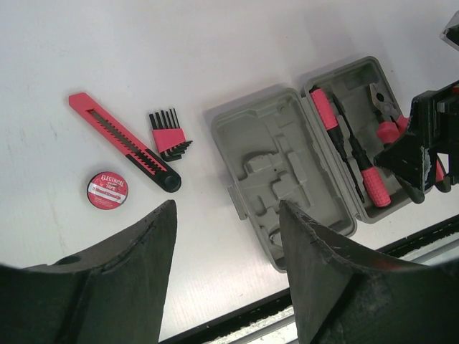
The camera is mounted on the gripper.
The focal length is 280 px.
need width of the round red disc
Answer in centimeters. 4.3 cm
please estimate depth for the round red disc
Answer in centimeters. 30.8 cm
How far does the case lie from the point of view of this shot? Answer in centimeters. 34.8 cm
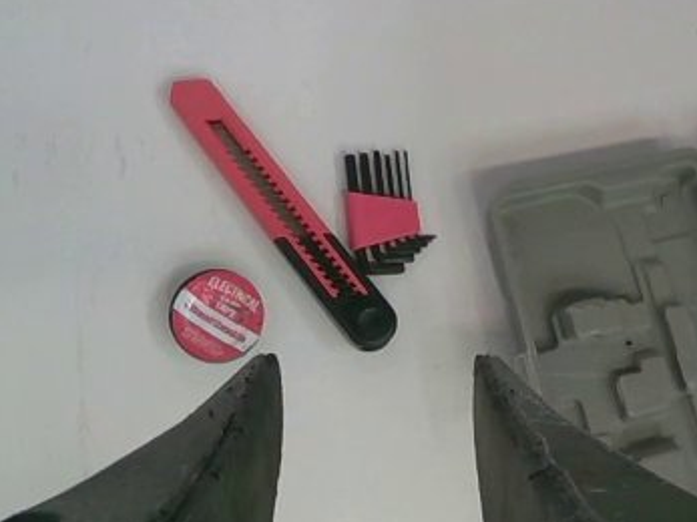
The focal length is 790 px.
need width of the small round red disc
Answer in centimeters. 4.1 cm
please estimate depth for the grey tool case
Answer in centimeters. 38.0 cm
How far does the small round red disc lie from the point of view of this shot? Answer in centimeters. 35.4 cm
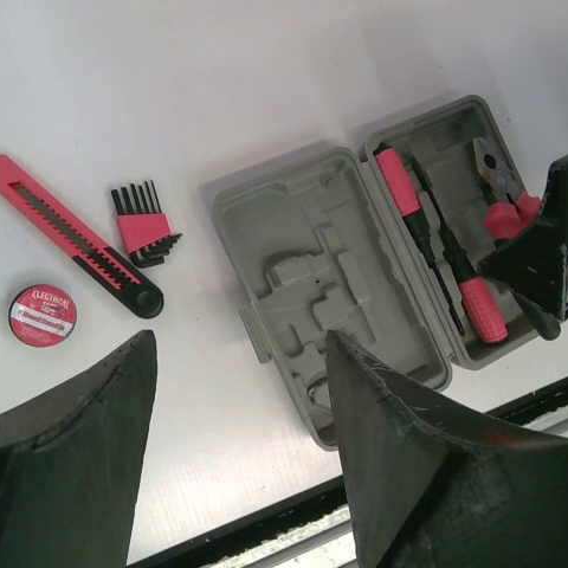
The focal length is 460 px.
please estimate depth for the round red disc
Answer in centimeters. 30.9 cm
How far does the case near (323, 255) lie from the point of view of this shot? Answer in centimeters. 34.9 cm
